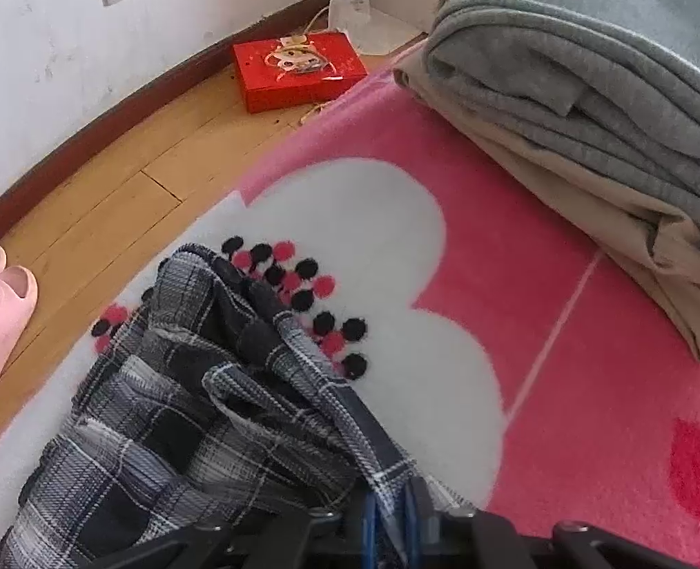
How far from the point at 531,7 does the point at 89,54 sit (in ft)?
2.676

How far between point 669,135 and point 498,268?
104 millimetres

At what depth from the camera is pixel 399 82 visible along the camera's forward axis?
28.1cm

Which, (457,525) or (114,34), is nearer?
(457,525)

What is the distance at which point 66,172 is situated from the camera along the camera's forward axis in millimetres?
853

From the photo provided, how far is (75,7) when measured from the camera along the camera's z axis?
667mm

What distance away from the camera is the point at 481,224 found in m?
0.245

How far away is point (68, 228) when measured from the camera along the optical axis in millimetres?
811

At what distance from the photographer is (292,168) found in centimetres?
26.2

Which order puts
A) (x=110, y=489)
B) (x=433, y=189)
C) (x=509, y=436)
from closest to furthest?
(x=110, y=489), (x=509, y=436), (x=433, y=189)

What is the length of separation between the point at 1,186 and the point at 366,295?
839mm

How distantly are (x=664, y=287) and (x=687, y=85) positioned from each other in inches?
4.07

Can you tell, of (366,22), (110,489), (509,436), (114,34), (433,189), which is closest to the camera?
(110,489)

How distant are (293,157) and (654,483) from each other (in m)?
0.239

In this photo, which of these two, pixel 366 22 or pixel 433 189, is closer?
pixel 433 189

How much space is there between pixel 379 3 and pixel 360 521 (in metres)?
1.324

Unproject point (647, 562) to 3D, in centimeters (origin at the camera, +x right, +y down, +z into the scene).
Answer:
(5.0, 4.5, 6.6)

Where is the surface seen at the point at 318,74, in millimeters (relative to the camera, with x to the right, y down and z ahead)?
(-66, -418, 963)

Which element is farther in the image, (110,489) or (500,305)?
(500,305)

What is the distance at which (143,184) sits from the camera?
34.09 inches

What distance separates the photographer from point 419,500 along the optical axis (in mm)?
111

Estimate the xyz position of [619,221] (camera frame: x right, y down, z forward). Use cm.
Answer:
(12.5, -3.4, 21.9)

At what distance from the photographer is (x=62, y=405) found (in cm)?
19.4
